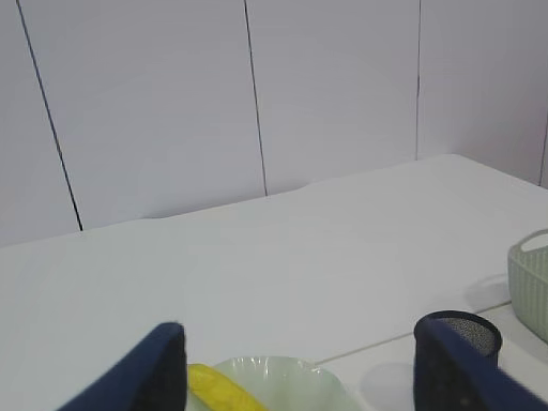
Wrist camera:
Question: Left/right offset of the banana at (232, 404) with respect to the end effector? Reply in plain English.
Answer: The left/right gap between the gripper fingers and the banana at (232, 404) measures 6.3 centimetres to the left.

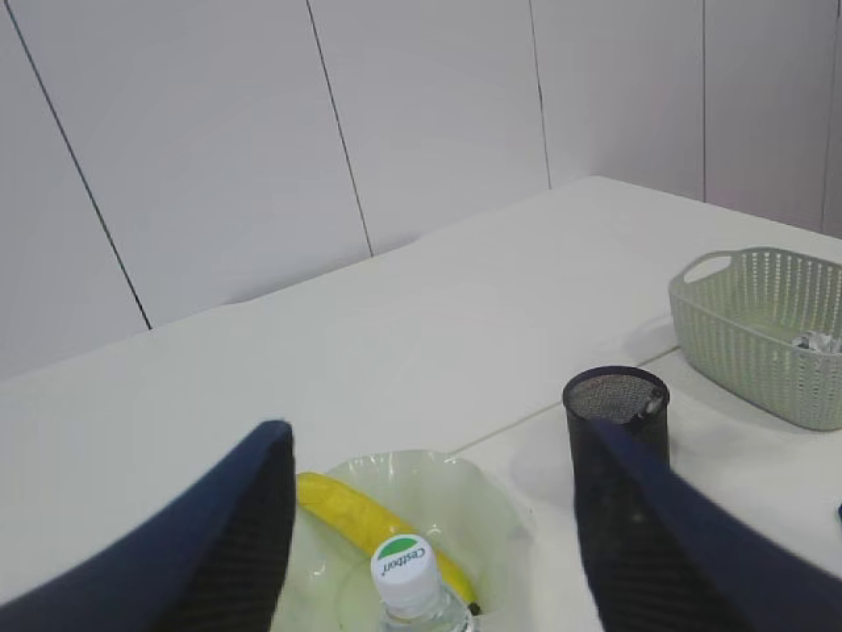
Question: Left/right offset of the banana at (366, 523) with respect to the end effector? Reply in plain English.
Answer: The left/right gap between the gripper fingers and the banana at (366, 523) measures 5.0 centimetres to the left.

